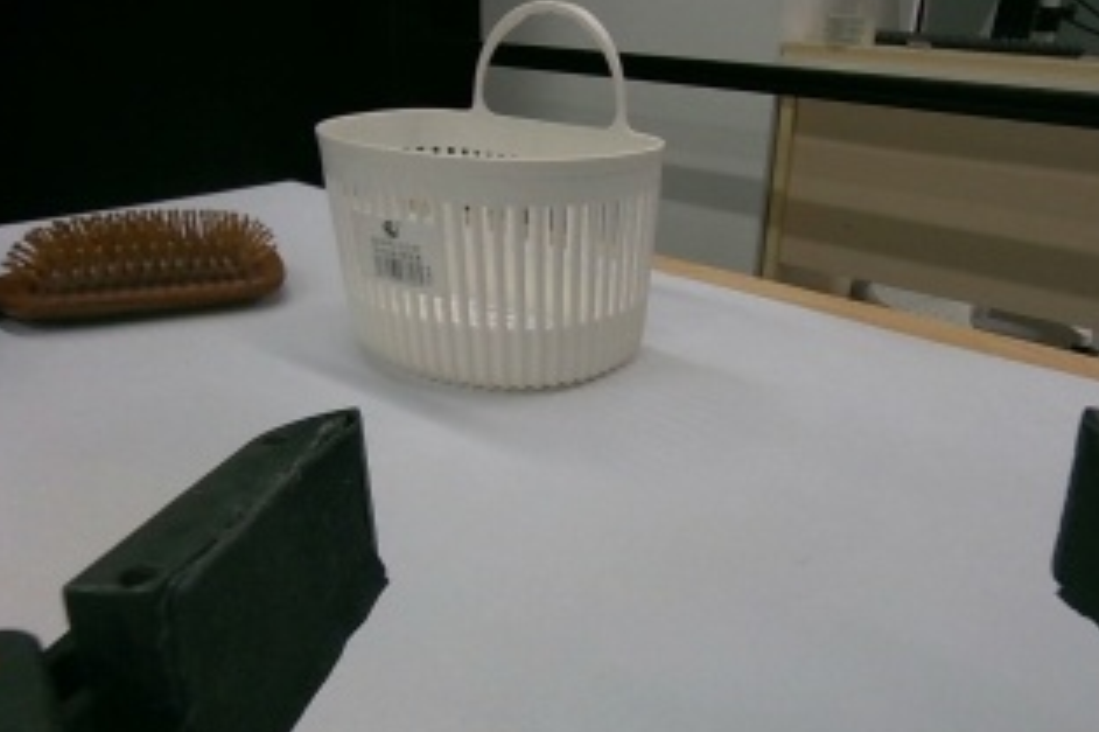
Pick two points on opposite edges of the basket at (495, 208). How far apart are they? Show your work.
Actual span: about 14.1 cm
Edge pixels: (338, 230), (658, 174)
Apparent span = sqrt((658 - 338)^2 + (230 - 174)^2) = 325 px
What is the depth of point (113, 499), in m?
0.25
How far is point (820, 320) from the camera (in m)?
0.43
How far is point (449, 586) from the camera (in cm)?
22.0
